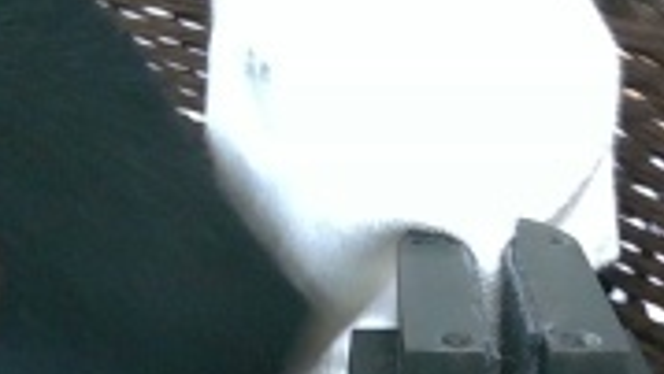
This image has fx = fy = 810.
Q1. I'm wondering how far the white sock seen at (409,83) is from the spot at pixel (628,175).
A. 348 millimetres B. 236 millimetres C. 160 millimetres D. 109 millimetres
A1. D.

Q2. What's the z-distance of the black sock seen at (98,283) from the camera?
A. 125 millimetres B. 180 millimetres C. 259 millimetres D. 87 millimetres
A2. A.

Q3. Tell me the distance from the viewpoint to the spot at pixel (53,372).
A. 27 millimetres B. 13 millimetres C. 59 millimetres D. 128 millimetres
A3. D.

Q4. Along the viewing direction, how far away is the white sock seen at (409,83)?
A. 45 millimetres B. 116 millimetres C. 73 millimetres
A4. B.

